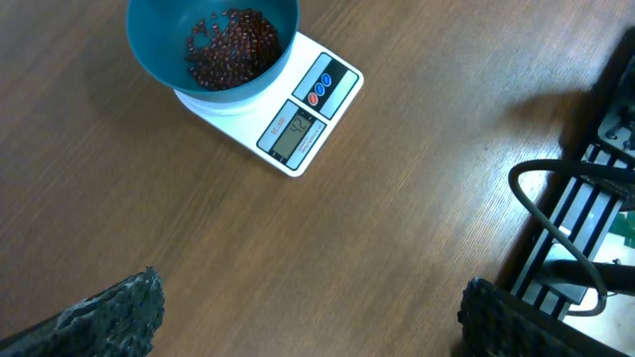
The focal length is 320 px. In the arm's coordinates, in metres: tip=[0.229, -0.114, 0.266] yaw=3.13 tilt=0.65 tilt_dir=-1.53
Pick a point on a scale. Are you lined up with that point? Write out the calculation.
Scale: pixel (281, 122)
Spot straight below the gripper: (326, 256)
Error right in the picture ~ -0.053 m
Error up in the picture ~ 0.152 m
Picture right, in the arm's axes = (cos(yaw), sin(yaw)) = (cos(3.13), sin(3.13)) = (-1.000, 0.012)
Picture up, in the arm's axes = (-sin(yaw), cos(yaw)) = (-0.012, -1.000)
Move = error right * picture right + error up * picture up = -0.053 * (-1.000, 0.012) + 0.152 * (-0.012, -1.000) = (0.051, -0.153) m
New position = tip + move = (0.229, -0.114) + (0.051, -0.153) = (0.280, -0.267) m
Length of the move = sqrt(0.051**2 + (-0.153)**2) = 0.161 m
Lined up (within 0.02 m)? 0.161 >= 0.02, so no
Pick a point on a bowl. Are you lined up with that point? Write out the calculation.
Bowl: pixel (162, 20)
Spot straight below the gripper: (326, 256)
Error right in the picture ~ -0.179 m
Error up in the picture ~ 0.251 m
Picture right, in the arm's axes = (cos(yaw), sin(yaw)) = (cos(3.13), sin(3.13)) = (-1.000, 0.012)
Picture up, in the arm's axes = (-sin(yaw), cos(yaw)) = (-0.012, -1.000)
Move = error right * picture right + error up * picture up = -0.179 * (-1.000, 0.012) + 0.251 * (-0.012, -1.000) = (0.176, -0.253) m
New position = tip + move = (0.229, -0.114) + (0.176, -0.253) = (0.405, -0.367) m
Length of the move = sqrt(0.176**2 + (-0.253)**2) = 0.308 m
Lined up (within 0.02 m)? 0.308 >= 0.02, so no
